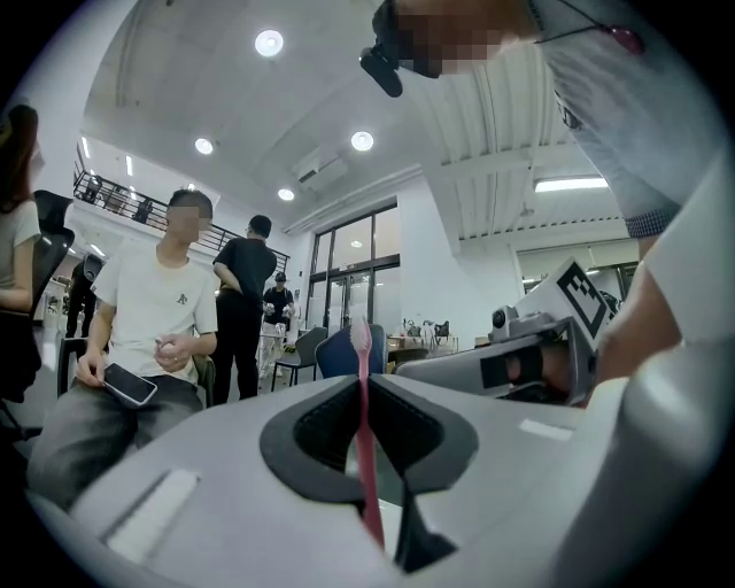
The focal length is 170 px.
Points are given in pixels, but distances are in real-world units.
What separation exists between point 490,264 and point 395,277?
2.141 m

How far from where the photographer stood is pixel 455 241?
281.9 cm

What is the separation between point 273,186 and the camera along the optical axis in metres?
4.947

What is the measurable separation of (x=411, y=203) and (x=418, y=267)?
5.697 ft

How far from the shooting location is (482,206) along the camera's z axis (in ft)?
7.095

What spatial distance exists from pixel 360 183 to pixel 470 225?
3487 mm

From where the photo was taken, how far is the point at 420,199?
3.899 m

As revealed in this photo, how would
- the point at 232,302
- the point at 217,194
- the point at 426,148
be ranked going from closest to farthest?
the point at 232,302
the point at 426,148
the point at 217,194

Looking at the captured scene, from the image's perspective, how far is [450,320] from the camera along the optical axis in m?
3.066

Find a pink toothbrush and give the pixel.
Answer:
[368,441]

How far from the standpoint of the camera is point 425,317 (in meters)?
3.336

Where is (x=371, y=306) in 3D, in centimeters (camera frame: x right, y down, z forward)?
(17.9, 34.6, 443.0)

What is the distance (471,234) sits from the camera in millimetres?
2949

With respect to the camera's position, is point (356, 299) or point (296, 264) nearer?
point (356, 299)

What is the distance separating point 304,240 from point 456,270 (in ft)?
16.953

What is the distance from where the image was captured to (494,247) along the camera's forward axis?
287.2cm

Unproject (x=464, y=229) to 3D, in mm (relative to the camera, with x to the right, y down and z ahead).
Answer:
(1821, -1160, 2803)

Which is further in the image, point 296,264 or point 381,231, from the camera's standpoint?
point 296,264
